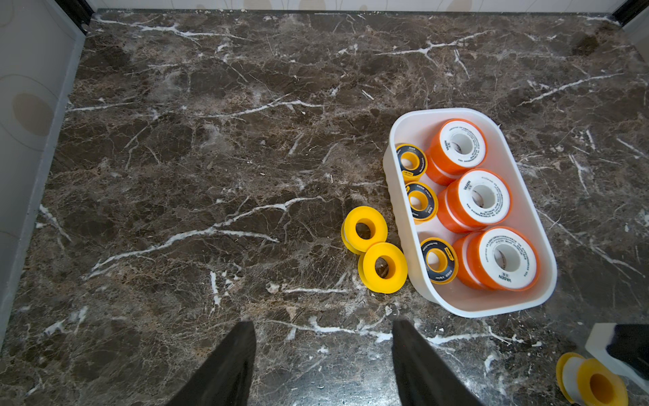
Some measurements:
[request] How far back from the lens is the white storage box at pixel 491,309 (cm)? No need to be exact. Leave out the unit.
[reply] 24
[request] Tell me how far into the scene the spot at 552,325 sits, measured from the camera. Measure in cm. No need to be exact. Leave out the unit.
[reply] 30
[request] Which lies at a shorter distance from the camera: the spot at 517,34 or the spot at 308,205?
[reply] spot at 308,205
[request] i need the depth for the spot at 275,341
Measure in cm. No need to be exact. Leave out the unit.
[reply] 27
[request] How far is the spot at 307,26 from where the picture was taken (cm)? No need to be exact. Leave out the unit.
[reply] 44
